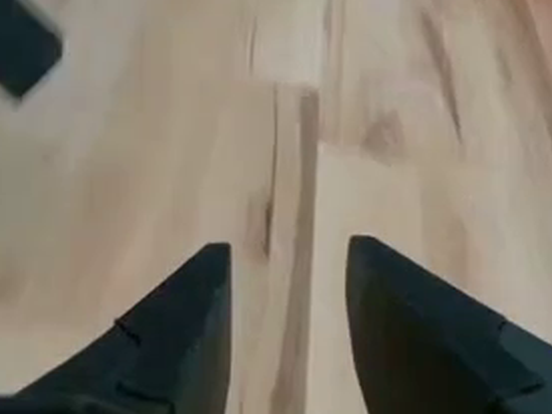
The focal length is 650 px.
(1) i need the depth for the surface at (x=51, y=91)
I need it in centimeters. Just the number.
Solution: 25.0
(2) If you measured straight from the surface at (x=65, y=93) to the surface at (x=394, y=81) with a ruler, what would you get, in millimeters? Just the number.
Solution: 158
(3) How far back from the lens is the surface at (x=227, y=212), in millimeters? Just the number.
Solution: 243
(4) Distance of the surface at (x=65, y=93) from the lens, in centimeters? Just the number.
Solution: 25.2
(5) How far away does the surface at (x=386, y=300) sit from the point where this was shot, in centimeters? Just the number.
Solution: 8.6
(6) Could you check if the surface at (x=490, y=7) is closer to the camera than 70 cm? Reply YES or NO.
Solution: YES
